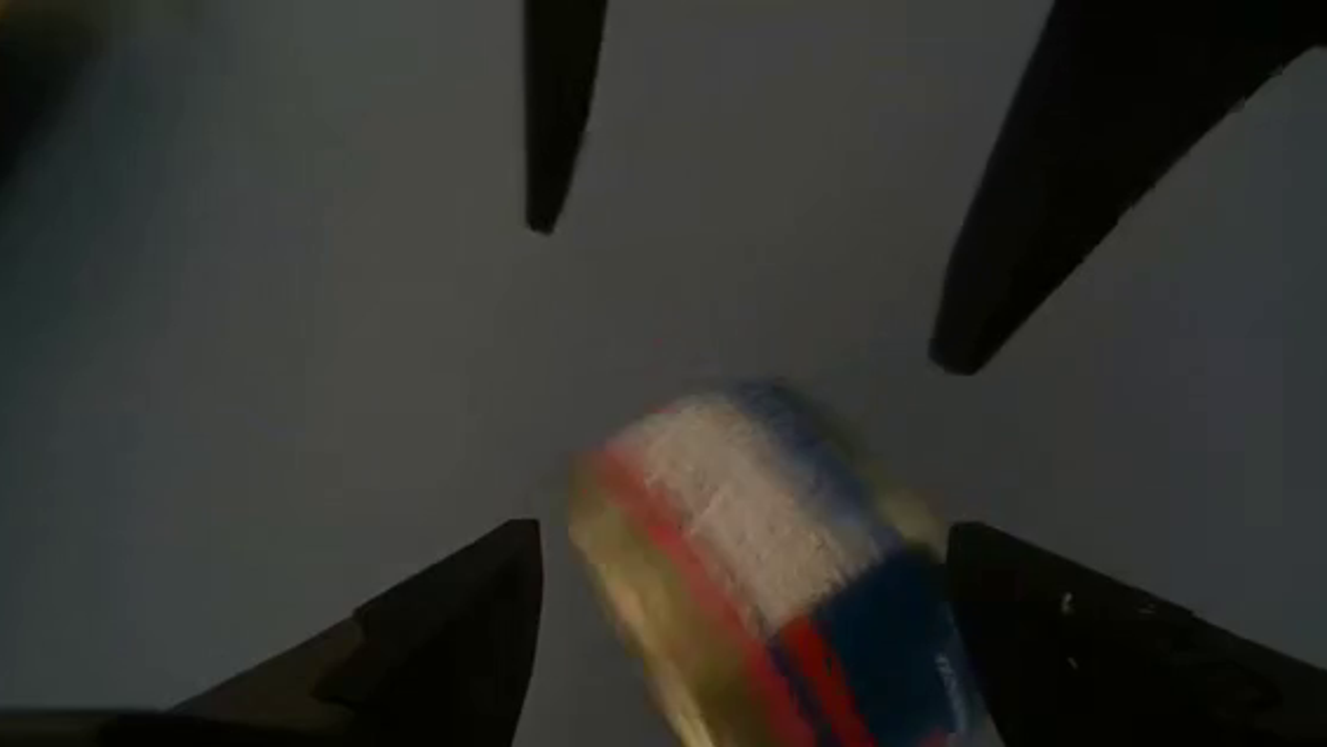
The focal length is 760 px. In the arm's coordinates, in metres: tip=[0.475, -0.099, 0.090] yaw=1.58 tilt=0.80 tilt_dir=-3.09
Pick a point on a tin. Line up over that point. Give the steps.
Tin: pixel (764, 614)
Spot straight below the gripper: (756, 563)
Error right in the picture ≈ 0.001 m
Error up in the picture ≈ -0.008 m
Picture right, in the arm's axes = (cos(yaw), sin(yaw)) = (cos(1.58), sin(1.58)) = (-0.009, 1.000)
Picture up, in the arm's axes = (-sin(yaw), cos(yaw)) = (-1.000, -0.009)
Move = error right × picture right + error up × picture up = 0.001 × (-0.009, 1.000) + (-0.008) × (-1.000, -0.009) = (0.008, 0.001) m
Goal = tip + move = (0.475, -0.099) + (0.008, 0.001) = (0.483, -0.098) m
Length of the move = √(0.008² + 0.001²) = 0.008 m
Lined up before the move (within 0.02 m)? 0.008 < 0.02, so yes
